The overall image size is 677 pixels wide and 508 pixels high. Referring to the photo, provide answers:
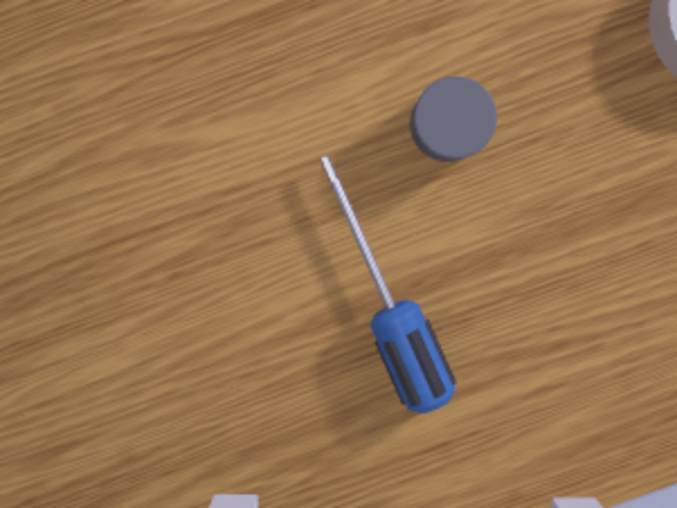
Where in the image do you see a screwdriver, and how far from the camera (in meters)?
(401, 331), 0.273 meters

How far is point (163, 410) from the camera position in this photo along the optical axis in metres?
0.300

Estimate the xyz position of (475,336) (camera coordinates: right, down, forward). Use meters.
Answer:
(0.055, 0.033, 0.294)

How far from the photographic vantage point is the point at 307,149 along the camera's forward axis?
29.0 cm

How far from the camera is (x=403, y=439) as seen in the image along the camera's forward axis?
11.74 inches

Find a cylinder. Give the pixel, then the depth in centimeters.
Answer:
[453, 120], 26.3 centimeters

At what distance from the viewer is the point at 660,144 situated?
0.286 m

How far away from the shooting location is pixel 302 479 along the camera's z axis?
0.301 meters

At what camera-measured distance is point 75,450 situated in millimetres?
303

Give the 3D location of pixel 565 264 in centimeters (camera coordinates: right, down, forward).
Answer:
(9.0, 0.4, 29.1)

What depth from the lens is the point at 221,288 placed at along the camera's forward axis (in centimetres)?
29.6

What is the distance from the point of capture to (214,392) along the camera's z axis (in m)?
0.299
